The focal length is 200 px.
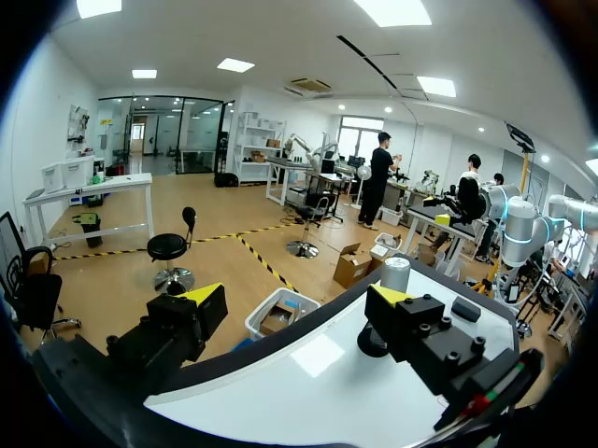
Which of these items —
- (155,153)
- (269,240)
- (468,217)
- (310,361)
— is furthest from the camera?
(155,153)

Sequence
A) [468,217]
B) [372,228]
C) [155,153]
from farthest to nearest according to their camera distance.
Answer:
[155,153], [372,228], [468,217]

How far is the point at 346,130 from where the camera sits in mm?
5988

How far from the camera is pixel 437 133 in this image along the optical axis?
3753 mm

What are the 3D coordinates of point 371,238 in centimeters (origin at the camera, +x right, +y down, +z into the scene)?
(110.7, 31.1, 284.6)

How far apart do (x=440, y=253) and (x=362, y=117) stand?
16.492 feet

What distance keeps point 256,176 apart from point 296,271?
364.1 centimetres

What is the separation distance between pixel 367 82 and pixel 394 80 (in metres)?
0.645

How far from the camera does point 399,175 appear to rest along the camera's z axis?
13.646 feet

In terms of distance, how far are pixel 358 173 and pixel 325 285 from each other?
326.1 centimetres

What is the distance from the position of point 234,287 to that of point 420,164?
5.066 m

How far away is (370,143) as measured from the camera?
548.5 cm

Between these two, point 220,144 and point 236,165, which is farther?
point 220,144

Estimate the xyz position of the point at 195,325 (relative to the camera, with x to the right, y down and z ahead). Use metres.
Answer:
(-0.044, 0.046, 0.068)

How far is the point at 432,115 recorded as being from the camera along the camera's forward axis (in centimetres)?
316.8

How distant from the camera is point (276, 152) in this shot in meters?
5.200

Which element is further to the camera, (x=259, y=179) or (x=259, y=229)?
(x=259, y=179)

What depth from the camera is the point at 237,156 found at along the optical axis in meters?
4.774

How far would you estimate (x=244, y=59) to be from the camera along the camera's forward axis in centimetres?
267.3

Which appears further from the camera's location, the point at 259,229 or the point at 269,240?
the point at 259,229

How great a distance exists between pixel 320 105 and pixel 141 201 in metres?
5.259

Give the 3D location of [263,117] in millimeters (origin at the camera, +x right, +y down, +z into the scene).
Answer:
(-946, -2704, 4745)

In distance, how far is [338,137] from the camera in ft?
20.415
